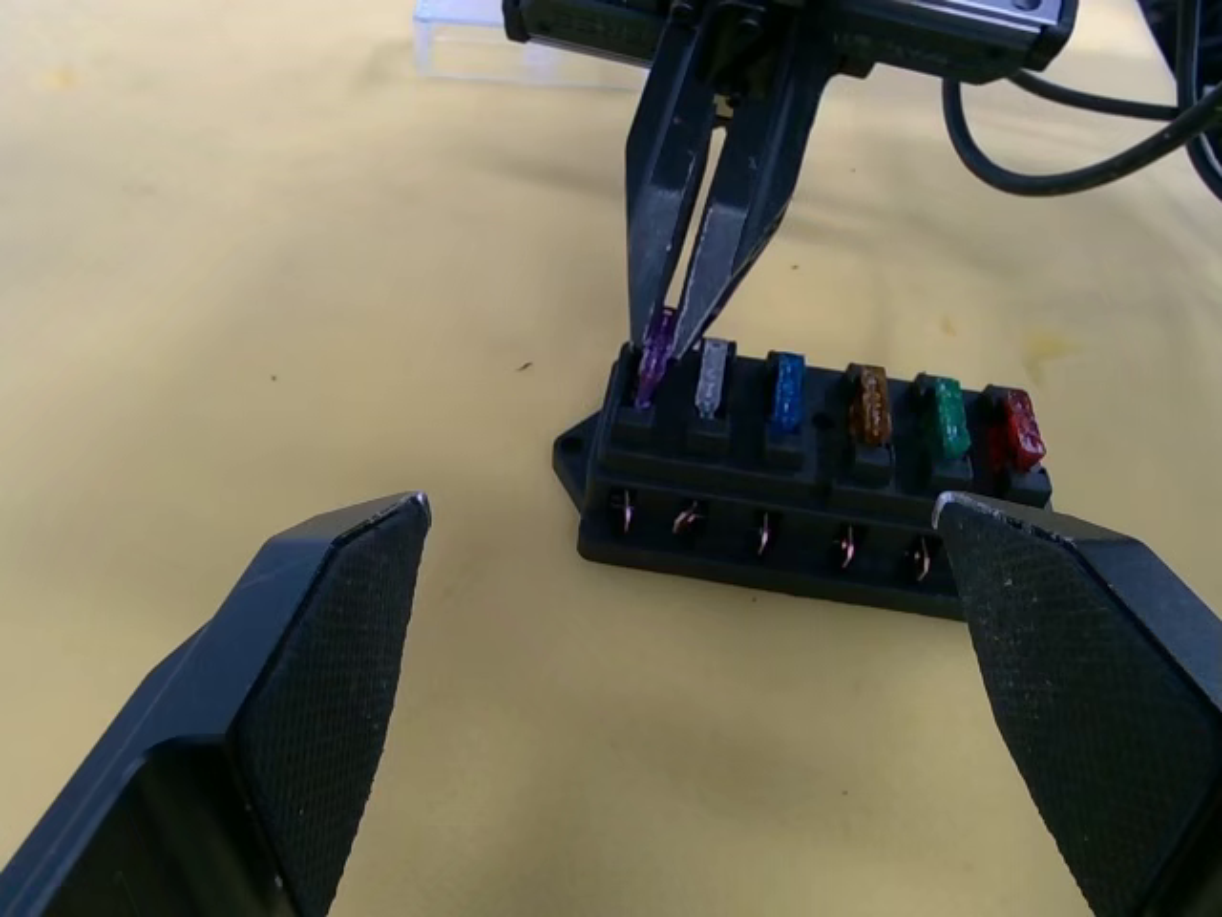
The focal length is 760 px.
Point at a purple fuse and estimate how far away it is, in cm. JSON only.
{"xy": [659, 339], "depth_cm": 15.0}
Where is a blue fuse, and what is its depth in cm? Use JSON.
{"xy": [791, 367], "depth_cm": 15.7}
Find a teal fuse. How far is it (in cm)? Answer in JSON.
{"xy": [948, 419], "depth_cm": 15.4}
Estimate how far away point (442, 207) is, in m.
0.238
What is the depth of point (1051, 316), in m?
0.231
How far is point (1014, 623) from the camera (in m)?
0.084
